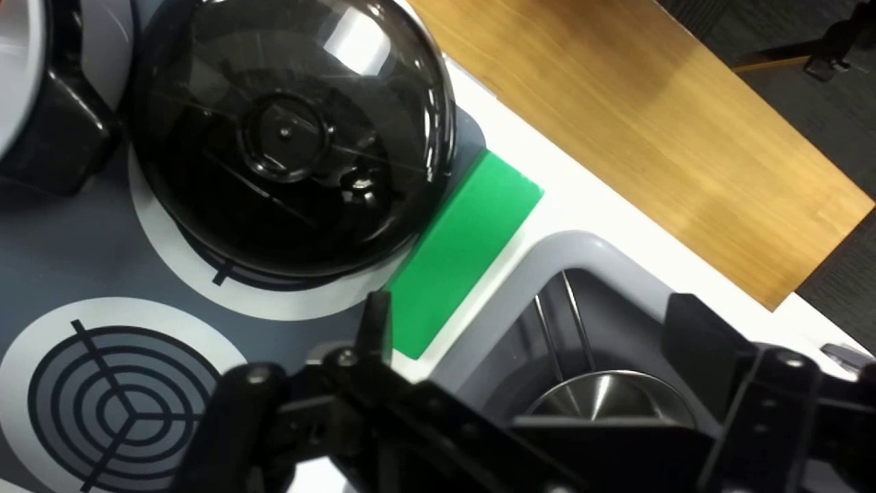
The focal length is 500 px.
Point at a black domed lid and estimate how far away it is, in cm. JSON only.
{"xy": [293, 122], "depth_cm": 18.3}
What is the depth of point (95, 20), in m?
0.157
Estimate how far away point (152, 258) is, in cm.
21.1
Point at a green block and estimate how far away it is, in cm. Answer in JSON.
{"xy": [484, 211], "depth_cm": 19.7}
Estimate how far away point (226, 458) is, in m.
0.085
